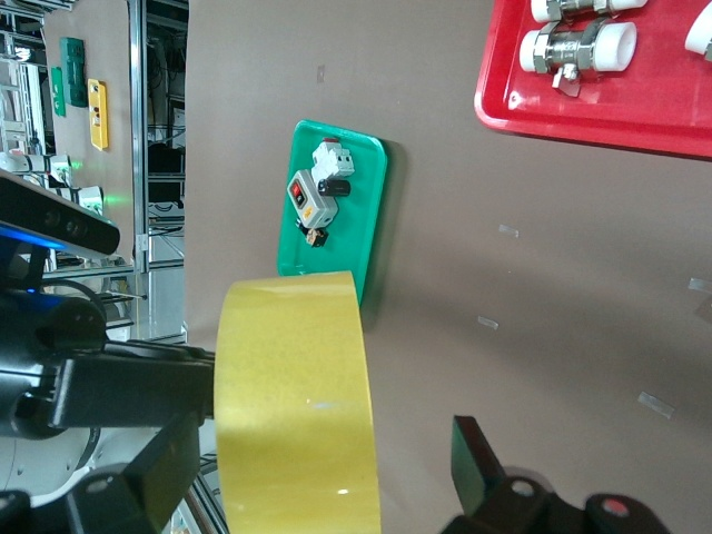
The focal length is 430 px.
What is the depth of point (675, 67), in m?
0.396
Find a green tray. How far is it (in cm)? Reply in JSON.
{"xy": [347, 249], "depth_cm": 77.7}
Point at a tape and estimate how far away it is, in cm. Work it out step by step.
Position in the image: (293, 395)
Opposite edges: (216, 414), (370, 402)
Apparent size = sqrt((370 - 216)^2 + (414 - 402)^2) = 154 px
True size: about 5.1 cm
Distance from the camera = focal length * true size / apparent size = 430 * 5.1 / 154 = 14.2 cm
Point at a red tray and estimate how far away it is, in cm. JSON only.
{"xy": [653, 106], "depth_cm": 41.2}
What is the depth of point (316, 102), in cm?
82.0
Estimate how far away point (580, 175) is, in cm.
47.3
